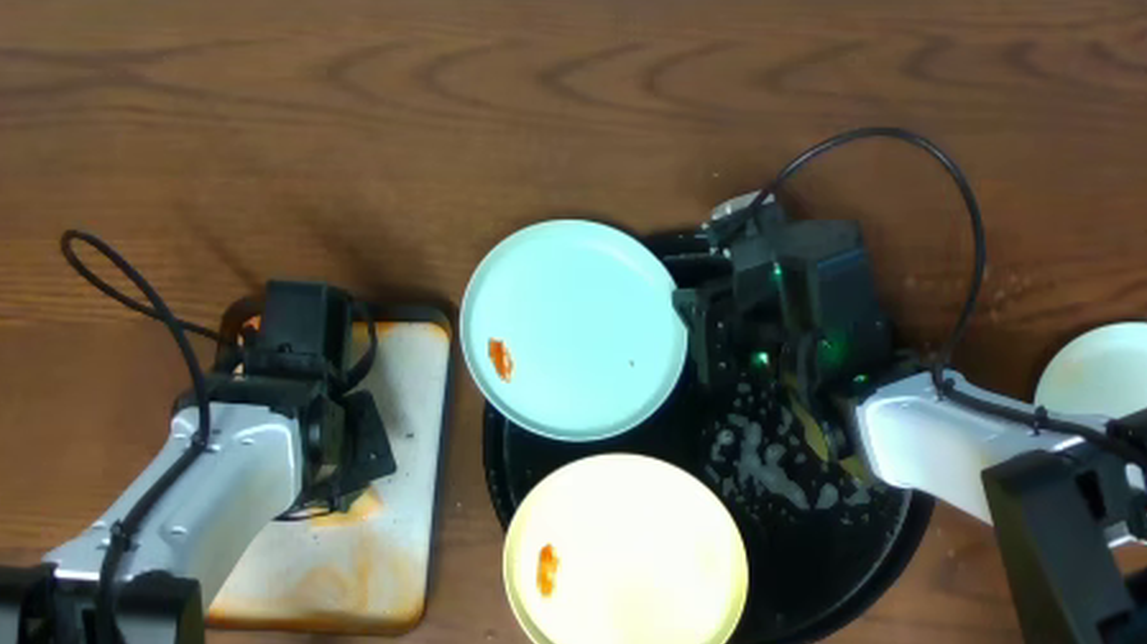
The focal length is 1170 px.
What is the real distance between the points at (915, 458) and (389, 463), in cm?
37.2
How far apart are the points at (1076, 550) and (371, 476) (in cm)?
49.3
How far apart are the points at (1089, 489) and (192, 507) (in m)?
0.41
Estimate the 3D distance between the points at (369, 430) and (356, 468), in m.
0.03
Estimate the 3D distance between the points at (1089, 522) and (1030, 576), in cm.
3.4
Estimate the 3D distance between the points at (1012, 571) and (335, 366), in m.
0.42
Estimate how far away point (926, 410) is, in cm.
63.8
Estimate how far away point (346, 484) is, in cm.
83.1
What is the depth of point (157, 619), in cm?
44.8
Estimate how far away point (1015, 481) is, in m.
0.50
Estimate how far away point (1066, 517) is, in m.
0.49
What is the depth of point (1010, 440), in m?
0.55
